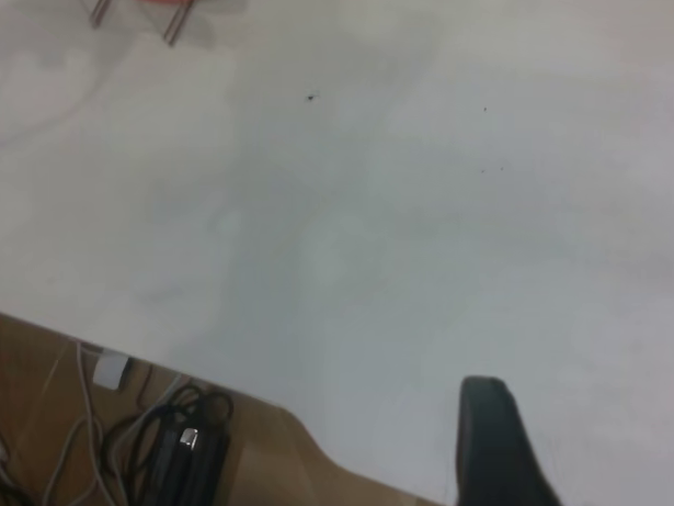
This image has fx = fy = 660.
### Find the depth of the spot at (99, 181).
The camera is 558 mm from the spot at (99, 181).

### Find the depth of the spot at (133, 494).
The camera is 1487 mm from the spot at (133, 494).

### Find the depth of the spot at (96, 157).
The camera is 567 mm from the spot at (96, 157).

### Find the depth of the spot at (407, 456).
The camera is 434 mm from the spot at (407, 456).

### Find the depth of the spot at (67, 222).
The camera is 550 mm from the spot at (67, 222).

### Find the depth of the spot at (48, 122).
The camera is 591 mm from the spot at (48, 122).

